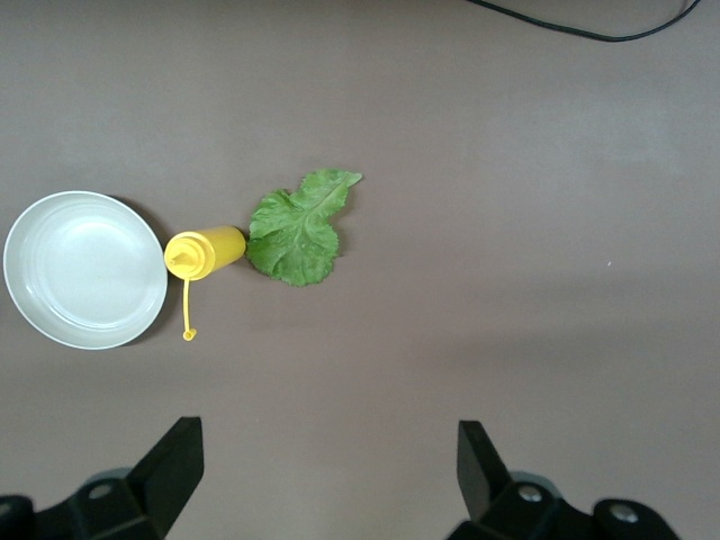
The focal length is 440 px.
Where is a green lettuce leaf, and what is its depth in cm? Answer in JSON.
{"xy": [294, 244], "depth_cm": 53.9}
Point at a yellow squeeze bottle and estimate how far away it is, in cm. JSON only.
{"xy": [196, 253], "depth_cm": 40.3}
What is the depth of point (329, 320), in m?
0.57
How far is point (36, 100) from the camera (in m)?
0.52
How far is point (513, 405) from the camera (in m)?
0.59
